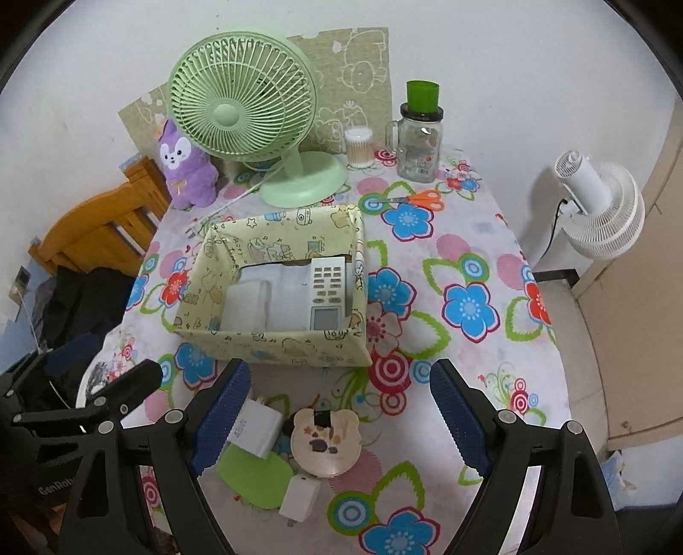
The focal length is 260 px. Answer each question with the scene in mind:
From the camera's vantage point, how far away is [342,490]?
22.0 cm

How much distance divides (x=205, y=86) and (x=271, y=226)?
0.206 meters

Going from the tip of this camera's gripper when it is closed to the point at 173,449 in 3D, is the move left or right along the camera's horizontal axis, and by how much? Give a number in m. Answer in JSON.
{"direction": "left", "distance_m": 0.049}

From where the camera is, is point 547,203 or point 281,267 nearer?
point 281,267

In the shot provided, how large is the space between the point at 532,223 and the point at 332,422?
88.2cm

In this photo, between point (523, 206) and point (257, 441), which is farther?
point (523, 206)

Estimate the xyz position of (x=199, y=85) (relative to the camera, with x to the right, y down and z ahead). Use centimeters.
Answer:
(-16.9, -25.1, 21.0)

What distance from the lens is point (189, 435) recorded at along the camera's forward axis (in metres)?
0.062

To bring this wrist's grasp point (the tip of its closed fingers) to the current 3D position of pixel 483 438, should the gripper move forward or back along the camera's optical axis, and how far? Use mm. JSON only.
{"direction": "back", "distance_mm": 66}

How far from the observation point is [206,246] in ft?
0.961

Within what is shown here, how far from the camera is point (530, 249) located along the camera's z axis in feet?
2.640

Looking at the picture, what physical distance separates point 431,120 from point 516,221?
1.892 ft

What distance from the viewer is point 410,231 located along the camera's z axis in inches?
14.96

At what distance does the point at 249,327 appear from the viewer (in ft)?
0.954

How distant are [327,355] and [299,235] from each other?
0.153m

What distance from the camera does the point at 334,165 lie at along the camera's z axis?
0.464 metres

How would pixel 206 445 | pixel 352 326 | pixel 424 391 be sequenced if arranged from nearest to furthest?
1. pixel 206 445
2. pixel 352 326
3. pixel 424 391

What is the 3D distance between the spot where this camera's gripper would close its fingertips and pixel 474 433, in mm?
75

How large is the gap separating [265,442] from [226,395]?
0.609 feet

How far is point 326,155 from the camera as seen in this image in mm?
482

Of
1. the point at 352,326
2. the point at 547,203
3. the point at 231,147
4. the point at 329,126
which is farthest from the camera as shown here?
the point at 547,203

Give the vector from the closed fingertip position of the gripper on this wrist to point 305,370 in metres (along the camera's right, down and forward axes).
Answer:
(-0.041, 0.055, 0.167)

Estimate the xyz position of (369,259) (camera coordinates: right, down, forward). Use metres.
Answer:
(0.043, -0.045, 0.364)

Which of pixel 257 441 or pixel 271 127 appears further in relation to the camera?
pixel 271 127

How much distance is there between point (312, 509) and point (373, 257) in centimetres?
33.1

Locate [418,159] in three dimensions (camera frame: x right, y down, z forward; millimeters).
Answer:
(134, -225, 392)

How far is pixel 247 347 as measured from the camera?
23.7cm
